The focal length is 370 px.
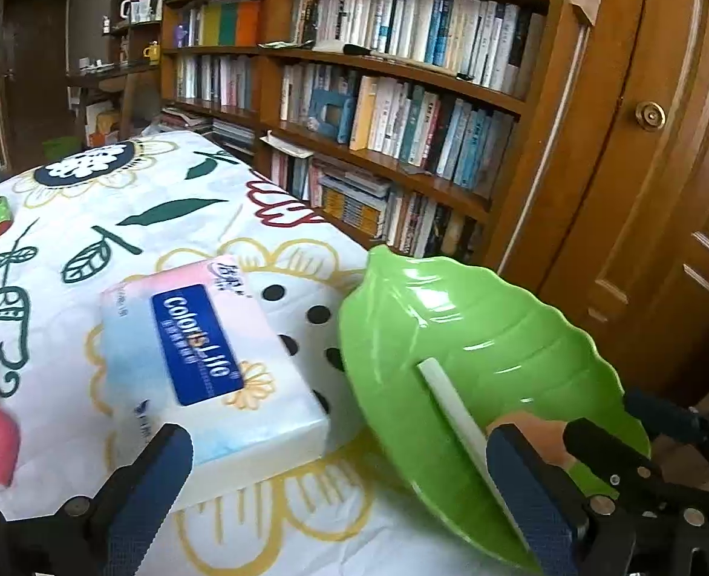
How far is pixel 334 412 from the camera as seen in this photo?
0.204 metres

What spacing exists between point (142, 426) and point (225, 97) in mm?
1465

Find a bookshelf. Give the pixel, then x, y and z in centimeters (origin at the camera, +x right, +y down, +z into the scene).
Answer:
(400, 94), at (11.7, -48.5, 84.2)

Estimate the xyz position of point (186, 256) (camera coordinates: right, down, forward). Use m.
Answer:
(-0.137, -0.028, 0.284)

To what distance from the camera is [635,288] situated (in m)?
0.759

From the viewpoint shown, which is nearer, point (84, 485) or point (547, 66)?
point (84, 485)

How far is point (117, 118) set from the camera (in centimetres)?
205.6

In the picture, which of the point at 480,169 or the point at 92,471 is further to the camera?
the point at 480,169

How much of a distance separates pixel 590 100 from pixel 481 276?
29.64 inches

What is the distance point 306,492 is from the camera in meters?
0.165

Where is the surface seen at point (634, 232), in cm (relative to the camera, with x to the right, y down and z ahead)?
(67.6, -15.2, 71.2)

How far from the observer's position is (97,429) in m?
0.160

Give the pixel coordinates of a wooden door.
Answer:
[703, 137]

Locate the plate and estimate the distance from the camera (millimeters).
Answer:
[461, 330], 259 millimeters

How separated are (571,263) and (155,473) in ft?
3.301

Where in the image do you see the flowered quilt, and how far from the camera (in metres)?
[279,572], 0.131 metres

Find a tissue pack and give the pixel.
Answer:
[213,360]

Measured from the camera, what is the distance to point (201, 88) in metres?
1.343

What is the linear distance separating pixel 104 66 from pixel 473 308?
265.0cm

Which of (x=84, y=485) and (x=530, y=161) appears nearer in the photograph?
(x=84, y=485)

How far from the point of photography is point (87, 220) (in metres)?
0.302

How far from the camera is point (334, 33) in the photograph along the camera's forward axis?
0.869 m
